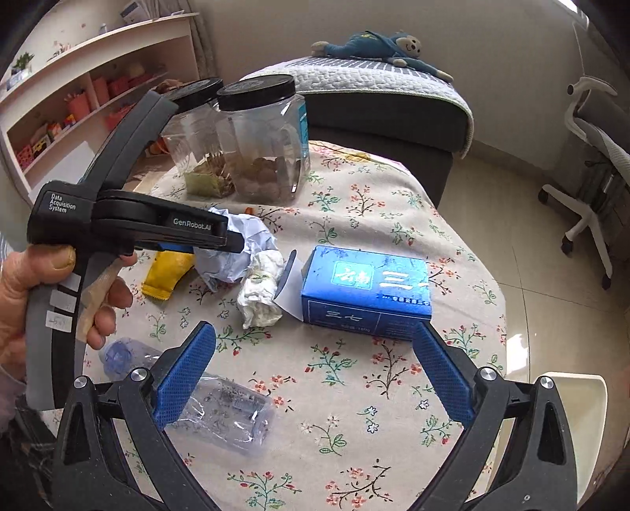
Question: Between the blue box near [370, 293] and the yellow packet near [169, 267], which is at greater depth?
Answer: The yellow packet

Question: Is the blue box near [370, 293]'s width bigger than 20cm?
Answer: No

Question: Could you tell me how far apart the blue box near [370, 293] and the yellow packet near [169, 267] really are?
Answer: About 8.3in

